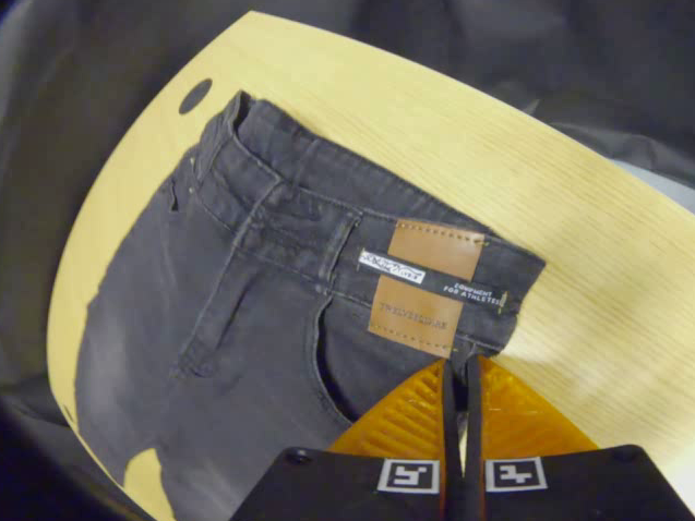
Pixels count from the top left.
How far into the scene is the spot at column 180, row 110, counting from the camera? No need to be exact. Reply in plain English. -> Somewhere near 37 cm.
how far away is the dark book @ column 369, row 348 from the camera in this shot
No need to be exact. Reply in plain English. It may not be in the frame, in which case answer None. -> None
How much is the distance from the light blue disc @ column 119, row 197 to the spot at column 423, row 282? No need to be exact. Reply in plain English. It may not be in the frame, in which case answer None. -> None
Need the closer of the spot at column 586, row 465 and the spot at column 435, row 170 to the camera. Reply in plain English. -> The spot at column 586, row 465 is nearer the lens.
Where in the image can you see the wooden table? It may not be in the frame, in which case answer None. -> column 631, row 255
